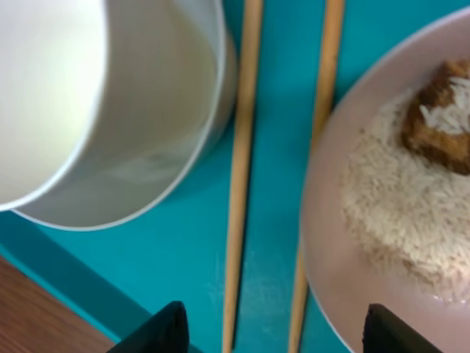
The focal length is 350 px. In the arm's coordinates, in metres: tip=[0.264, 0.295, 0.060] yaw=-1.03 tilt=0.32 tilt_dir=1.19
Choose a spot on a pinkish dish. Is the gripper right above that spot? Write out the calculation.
Pinkish dish: at (348, 287)
Spot straight below the gripper: (302, 247)
Gap right in the picture ≈ 0.020 m
Gap up in the picture ≈ -0.006 m
Picture right, in the arm's axes = (cos(yaw), sin(yaw)) = (cos(-1.03), sin(-1.03)) = (0.515, -0.857)
Picture up, in the arm's axes = (-sin(yaw), cos(yaw)) = (0.857, 0.515)
Move = gap right · picture right + gap up · picture up = 0.020 · (0.515, -0.857) + (-0.006) · (0.857, 0.515) = (0.005, -0.020) m
Target = tip + move = (0.264, 0.295) + (0.005, -0.020) = (0.269, 0.275) m
Length of the move = √(0.005² + (-0.020)²) = 0.021 m
Lined up (within 0.02 m)? 0.021 ≥ 0.02, so no
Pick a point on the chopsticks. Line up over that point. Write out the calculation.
Chopsticks: at (239, 173)
Spot straight below the gripper: (302, 247)
Gap right in the picture ≈ -0.028 m
Gap up in the picture ≈ 0.032 m
Picture right, in the arm's axes = (cos(yaw), sin(yaw)) = (cos(-1.03), sin(-1.03)) = (0.515, -0.857)
Picture up, in the arm's axes = (-sin(yaw), cos(yaw)) = (0.857, 0.515)
Move = gap right · picture right + gap up · picture up = -0.028 · (0.515, -0.857) + 0.032 · (0.857, 0.515) = (0.013, 0.040) m
Target = tip + move = (0.264, 0.295) + (0.013, 0.040) = (0.277, 0.335) m
Length of the move = √(0.013² + 0.040²) = 0.042 m
Lined up before the move (within 0.02 m)? 0.042 ≥ 0.02, so no
